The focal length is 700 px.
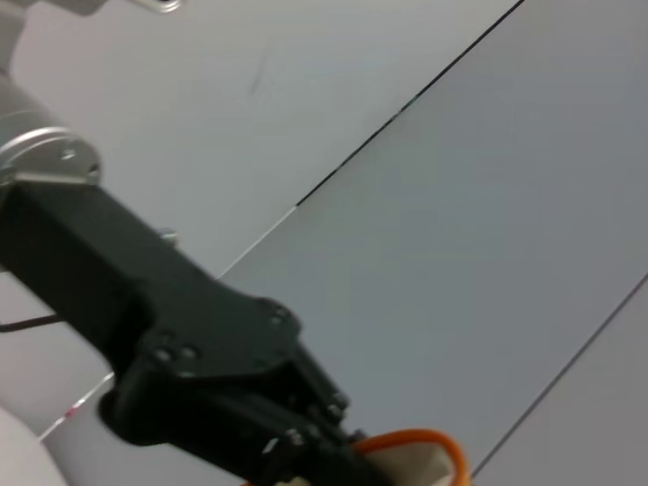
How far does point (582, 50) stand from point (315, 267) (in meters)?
0.46

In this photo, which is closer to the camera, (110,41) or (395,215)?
(110,41)

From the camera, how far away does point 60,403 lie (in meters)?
0.82

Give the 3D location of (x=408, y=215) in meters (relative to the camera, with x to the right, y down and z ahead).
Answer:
(0.104, -0.035, 0.867)

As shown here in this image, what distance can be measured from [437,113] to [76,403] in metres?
0.57

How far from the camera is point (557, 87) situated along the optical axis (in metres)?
0.91

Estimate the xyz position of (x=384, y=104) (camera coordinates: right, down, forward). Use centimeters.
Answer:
(7.8, -17.9, 91.1)

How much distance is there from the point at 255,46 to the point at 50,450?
513 millimetres

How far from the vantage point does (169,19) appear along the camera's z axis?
2.319ft

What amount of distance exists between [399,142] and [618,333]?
14.01 inches

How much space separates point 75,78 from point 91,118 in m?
0.04

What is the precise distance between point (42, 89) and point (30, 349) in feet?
0.93

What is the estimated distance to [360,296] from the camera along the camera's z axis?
2.712 feet

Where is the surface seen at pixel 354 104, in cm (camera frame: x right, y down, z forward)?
(3.9, -17.4, 88.4)

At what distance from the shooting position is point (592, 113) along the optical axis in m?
0.89

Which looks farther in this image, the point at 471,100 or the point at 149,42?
the point at 471,100

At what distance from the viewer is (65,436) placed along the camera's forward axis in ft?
2.71

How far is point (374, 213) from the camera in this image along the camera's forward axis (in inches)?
34.41

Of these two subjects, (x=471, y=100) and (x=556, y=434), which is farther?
(x=471, y=100)

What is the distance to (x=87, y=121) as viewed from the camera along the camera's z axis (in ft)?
2.31

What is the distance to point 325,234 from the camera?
0.87 meters
